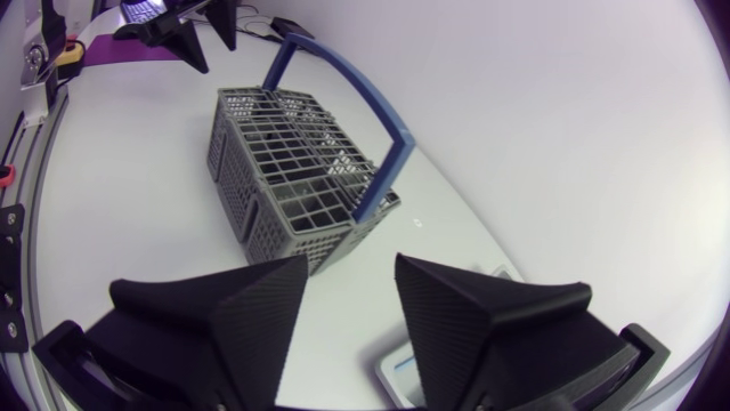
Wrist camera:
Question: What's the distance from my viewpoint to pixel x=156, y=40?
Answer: 17.9 centimetres

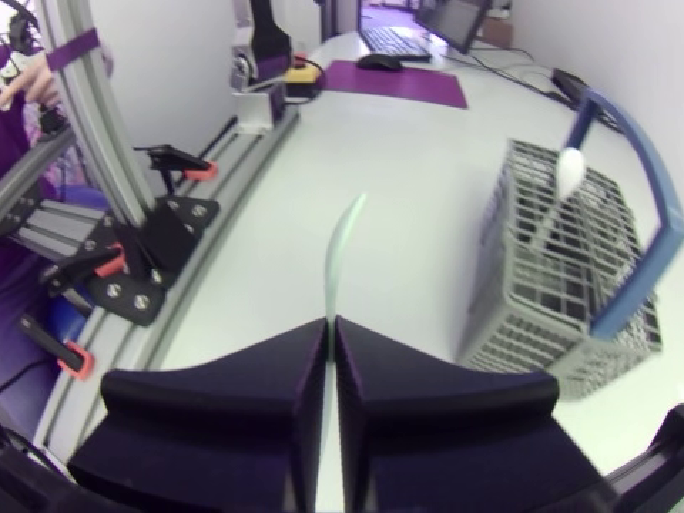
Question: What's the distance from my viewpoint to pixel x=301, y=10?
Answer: 217.5 centimetres

